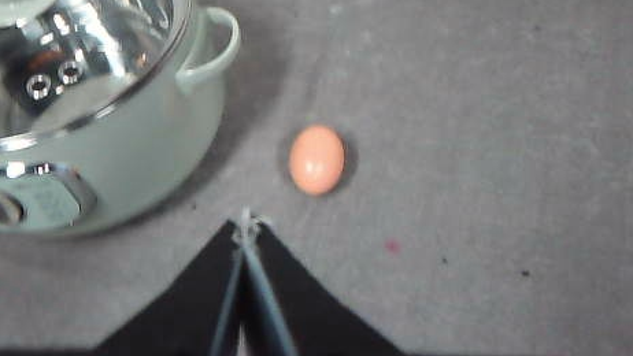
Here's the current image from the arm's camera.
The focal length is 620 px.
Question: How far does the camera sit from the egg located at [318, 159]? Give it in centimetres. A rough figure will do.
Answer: 47 centimetres

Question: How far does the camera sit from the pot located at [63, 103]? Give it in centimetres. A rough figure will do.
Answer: 55 centimetres

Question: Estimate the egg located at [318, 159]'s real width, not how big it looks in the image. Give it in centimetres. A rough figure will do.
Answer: 4 centimetres

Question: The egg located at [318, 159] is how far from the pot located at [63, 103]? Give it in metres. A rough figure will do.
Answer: 0.24 metres

